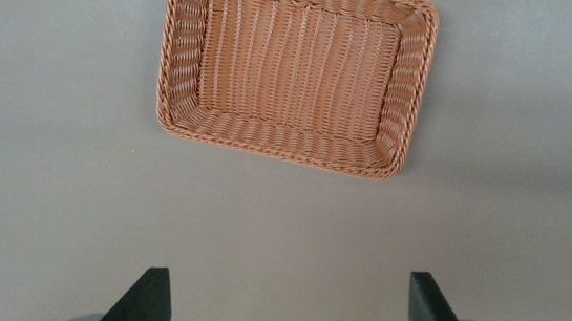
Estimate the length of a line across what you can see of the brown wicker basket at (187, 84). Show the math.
Actual size ~ 34.5 cm
Edges: (163, 35), (423, 93)
Size in the image = sqrt((423 - 163)**2 + (93 - 35)**2) = 266 px
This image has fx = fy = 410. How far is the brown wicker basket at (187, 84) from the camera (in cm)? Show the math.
Depth = focal length * actual size / size in the image = 410 * 34.5 / 266 = 53.2 cm
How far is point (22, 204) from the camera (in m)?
0.65
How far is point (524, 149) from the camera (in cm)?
60.6
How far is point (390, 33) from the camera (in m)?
0.57
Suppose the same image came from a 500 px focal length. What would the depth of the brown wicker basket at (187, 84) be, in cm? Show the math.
Depth = focal length * actual size / size in the image = 500 * 34.5 / 266 = 64.8 cm
